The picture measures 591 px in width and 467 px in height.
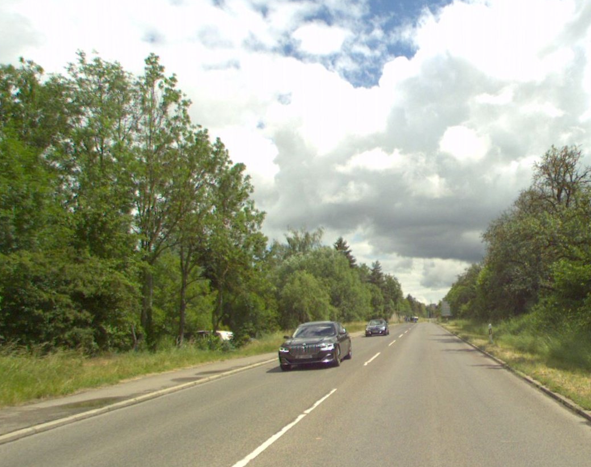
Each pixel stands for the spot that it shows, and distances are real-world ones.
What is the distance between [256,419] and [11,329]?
14.7m

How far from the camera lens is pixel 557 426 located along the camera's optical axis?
665 centimetres

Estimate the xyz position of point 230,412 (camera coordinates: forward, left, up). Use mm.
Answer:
(9655, 1061, -3064)

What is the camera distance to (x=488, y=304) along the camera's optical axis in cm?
4876

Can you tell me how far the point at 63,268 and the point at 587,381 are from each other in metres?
17.4

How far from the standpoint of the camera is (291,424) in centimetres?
782

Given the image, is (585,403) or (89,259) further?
(89,259)

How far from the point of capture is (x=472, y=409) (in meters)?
8.23

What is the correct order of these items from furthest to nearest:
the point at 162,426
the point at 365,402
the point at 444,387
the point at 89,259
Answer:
the point at 89,259, the point at 444,387, the point at 365,402, the point at 162,426

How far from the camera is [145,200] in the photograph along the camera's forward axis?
98.4ft

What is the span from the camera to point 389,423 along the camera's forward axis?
7490 millimetres

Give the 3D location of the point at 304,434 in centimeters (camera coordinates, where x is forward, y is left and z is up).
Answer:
(708, -13, -260)

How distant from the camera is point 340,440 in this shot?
21.9 ft

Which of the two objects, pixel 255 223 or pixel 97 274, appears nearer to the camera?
pixel 97 274

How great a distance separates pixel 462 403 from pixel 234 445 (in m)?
4.12

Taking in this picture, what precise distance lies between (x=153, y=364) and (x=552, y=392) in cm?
1422

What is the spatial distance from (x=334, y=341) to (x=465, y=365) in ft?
14.5

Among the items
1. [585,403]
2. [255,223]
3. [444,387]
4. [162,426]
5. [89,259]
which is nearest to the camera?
[585,403]

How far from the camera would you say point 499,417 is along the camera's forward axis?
7490 mm

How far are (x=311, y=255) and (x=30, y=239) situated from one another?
55.2 metres

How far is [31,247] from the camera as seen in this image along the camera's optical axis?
20598 millimetres

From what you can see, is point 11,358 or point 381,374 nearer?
point 381,374

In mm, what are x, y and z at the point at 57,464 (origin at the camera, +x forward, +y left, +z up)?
(6798, 2647, -2653)
